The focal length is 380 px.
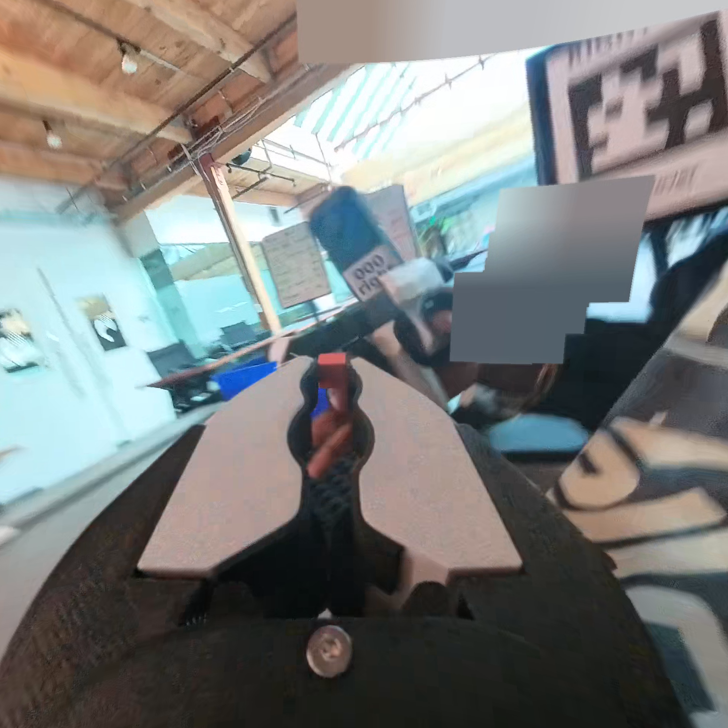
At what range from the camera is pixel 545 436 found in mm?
423

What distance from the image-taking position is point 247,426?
0.299 feet

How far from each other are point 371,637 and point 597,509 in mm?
168

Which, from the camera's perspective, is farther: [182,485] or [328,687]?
[182,485]

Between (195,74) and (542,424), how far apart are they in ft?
16.515

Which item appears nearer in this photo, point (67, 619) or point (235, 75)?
point (67, 619)

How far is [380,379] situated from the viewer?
0.370 ft

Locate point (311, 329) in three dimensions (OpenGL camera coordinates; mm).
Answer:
(-30, 17, -201)

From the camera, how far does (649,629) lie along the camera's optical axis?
4.54 inches

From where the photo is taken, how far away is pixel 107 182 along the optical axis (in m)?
4.809

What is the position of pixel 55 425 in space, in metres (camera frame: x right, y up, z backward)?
(-3.596, -0.738, -4.053)

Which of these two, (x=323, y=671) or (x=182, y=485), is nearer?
(x=323, y=671)

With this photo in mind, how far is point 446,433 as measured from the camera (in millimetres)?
93

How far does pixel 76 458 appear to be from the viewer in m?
4.156

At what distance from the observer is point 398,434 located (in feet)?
0.300

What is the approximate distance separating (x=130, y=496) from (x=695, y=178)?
0.658 m

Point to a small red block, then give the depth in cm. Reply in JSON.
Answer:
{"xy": [332, 368], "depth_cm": 13.0}

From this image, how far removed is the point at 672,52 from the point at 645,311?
1.353ft
